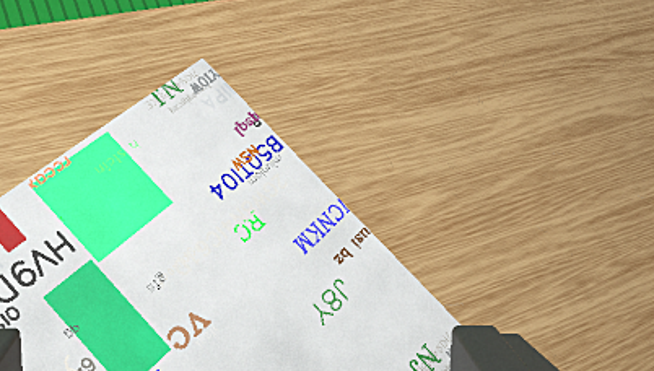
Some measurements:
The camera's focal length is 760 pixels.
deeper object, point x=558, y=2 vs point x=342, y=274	point x=558, y=2
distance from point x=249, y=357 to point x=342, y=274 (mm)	64
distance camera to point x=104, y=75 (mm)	371
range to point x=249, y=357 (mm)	342
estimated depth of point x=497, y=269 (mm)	416
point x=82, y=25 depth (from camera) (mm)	378
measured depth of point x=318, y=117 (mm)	411
